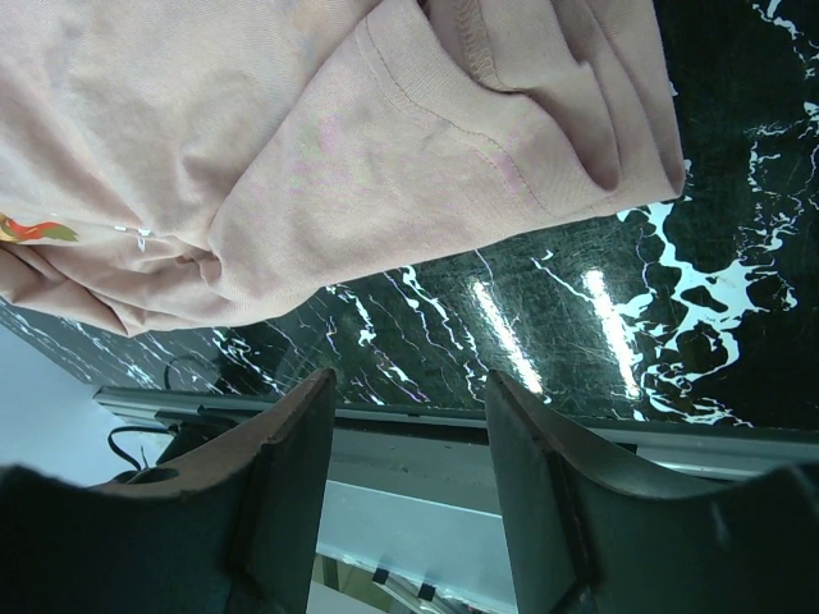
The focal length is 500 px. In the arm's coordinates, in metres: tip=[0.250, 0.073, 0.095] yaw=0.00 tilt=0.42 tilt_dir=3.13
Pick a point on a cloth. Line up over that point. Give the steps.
Cloth: at (214, 160)
Going straight down, the gripper lands at: (484, 235)
Error right in the picture ≈ -0.131 m
Error up in the picture ≈ -0.003 m
Picture right, in the arm's axes = (cos(yaw), sin(yaw)) = (cos(0.00), sin(0.00)) = (1.000, 0.000)
Picture up, in the arm's axes = (-sin(yaw), cos(yaw)) = (0.000, 1.000)
Move = error right · picture right + error up · picture up = -0.131 · (1.000, 0.000) + (-0.003) · (0.000, 1.000) = (-0.131, -0.003) m
Target = tip + move = (0.250, 0.073) + (-0.131, -0.003) = (0.119, 0.070) m
Distance to move = √((-0.131)² + (-0.003)²) = 0.131 m
Lined up already (within 0.02 m)? 0.131 ≥ 0.02, so no
